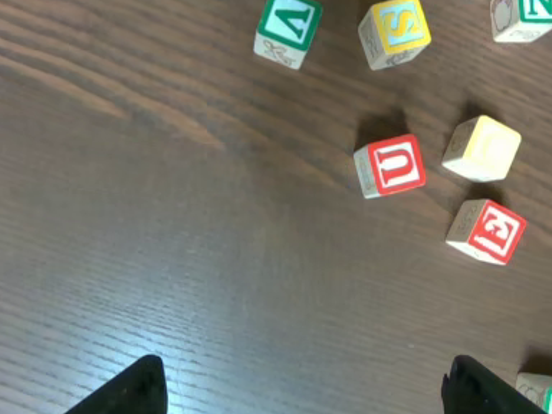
Are the camera and the spot at 545,91 less than 74 cm apart? (Y/N)
Y
Please compute the straight-line distance between the spot at 423,324 and the spot at 350,347. (in centimetres) Number only.
5.0
Tell me the distance between the camera and the spot at 423,324. (in centimetres) Number only.
29.3
